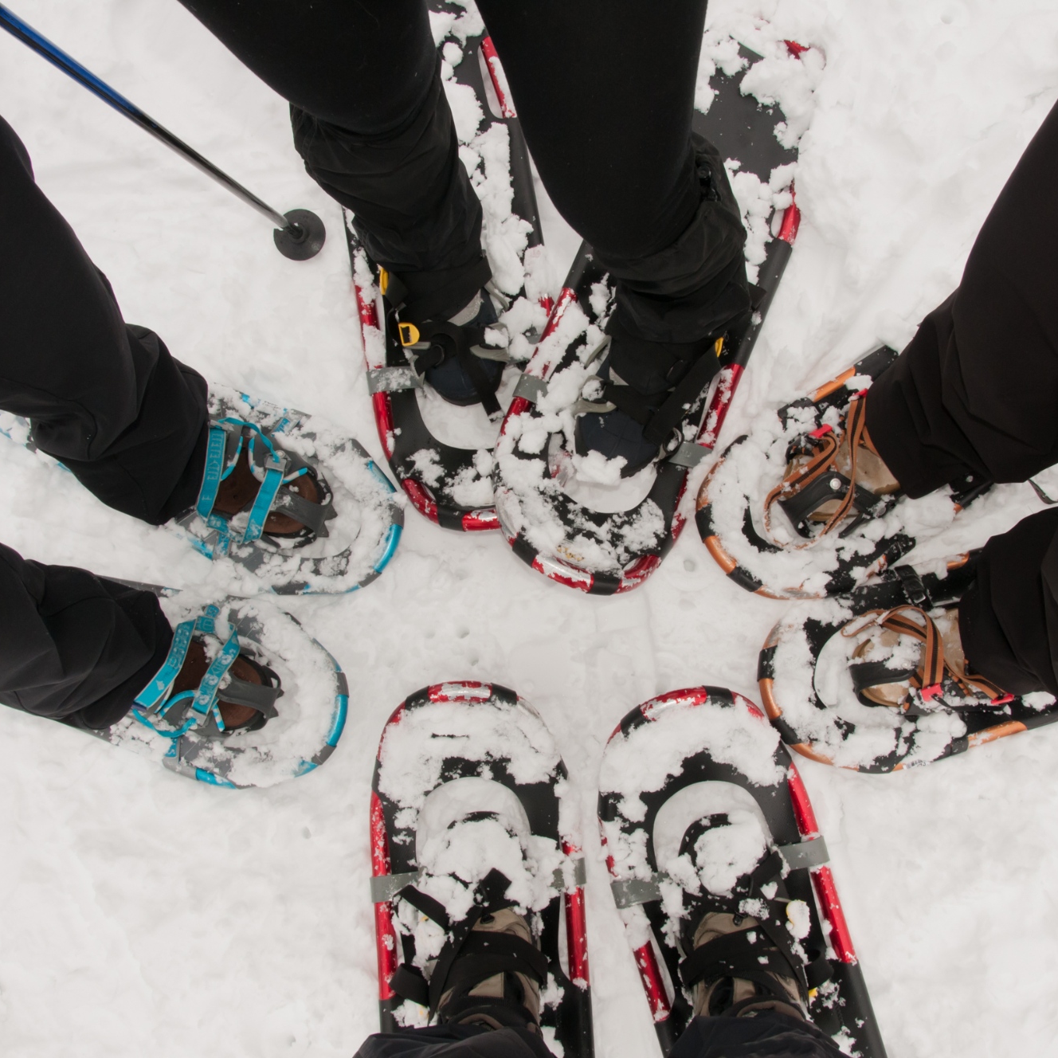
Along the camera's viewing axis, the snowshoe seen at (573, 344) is 105 cm out.
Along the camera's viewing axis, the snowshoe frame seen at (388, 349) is 107 cm out.
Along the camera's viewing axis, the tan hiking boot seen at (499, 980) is 89 cm out.
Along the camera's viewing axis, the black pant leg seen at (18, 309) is 67 cm out.
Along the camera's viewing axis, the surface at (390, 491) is 105 cm out.
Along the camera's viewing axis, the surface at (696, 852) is 98 cm out.
